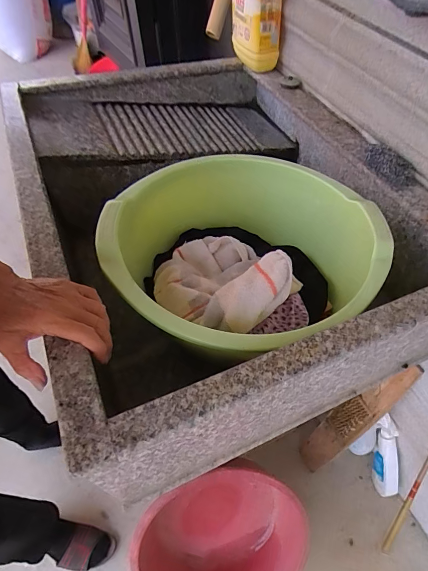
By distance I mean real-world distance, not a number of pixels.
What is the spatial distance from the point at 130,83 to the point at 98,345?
2.248 ft

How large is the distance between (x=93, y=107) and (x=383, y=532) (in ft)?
4.158

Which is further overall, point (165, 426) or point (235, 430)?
point (235, 430)

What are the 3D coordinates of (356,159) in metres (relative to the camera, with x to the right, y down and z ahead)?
(0.259, -0.223, 0.607)

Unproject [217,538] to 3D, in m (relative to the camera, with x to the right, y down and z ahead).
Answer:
(0.010, 0.636, 0.813)

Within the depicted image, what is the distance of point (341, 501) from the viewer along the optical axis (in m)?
0.887

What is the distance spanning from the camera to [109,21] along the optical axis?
1891 mm

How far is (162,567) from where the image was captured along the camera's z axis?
0.780 meters

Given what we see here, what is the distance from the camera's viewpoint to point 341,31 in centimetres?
63.0

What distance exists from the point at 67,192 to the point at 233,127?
428 mm

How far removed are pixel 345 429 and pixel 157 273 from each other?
622 millimetres

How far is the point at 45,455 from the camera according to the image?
3.404ft

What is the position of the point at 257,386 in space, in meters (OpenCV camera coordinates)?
(0.044, 0.101, 0.327)

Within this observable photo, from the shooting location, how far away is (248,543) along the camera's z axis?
804mm

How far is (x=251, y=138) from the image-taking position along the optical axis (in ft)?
2.757

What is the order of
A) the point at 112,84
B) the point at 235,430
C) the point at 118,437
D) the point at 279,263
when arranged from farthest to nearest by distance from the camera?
the point at 112,84 → the point at 279,263 → the point at 235,430 → the point at 118,437

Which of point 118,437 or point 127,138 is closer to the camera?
point 118,437

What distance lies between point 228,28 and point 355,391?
0.873 metres

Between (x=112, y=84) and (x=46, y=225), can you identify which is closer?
(x=46, y=225)

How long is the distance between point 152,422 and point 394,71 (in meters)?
0.634

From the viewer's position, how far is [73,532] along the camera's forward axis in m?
0.825

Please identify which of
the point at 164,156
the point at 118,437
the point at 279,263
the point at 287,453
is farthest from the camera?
the point at 287,453

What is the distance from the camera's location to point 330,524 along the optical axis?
0.862 metres
